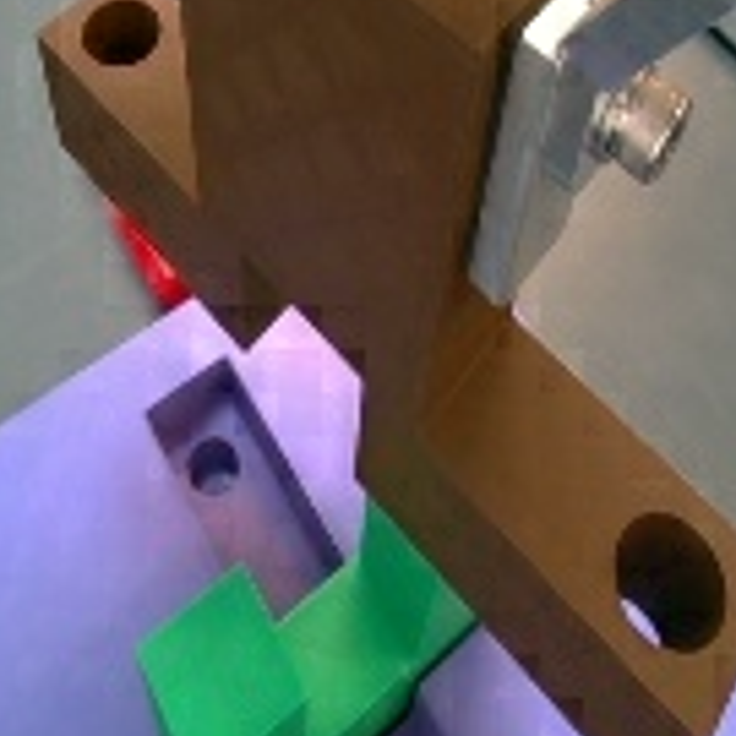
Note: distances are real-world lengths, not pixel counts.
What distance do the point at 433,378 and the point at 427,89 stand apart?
0.168 ft

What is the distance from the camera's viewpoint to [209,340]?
1.002 ft

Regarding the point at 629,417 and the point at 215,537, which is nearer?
the point at 215,537

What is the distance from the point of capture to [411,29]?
0.114 m

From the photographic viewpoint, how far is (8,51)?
17.28 inches

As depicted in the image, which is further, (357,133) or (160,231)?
(160,231)

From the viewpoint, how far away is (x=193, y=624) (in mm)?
207

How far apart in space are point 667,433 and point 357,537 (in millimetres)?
158

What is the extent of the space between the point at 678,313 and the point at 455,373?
0.261 metres

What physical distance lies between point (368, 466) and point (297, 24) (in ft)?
0.266

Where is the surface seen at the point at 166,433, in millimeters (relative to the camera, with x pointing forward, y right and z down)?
(304, -72, 17)

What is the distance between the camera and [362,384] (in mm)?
172

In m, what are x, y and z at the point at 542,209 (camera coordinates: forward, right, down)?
(0.130, 0.026, -0.018)

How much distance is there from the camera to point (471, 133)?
11.6 centimetres

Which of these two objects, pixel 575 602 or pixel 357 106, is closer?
pixel 357 106

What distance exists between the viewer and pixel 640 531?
0.561 feet

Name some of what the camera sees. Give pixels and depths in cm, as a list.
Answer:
- green block [302,689]: 20.4 cm
- board [19,684]: 24.9 cm
- thick bar [362,84]: 12.6 cm

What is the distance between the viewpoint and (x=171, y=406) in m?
0.300
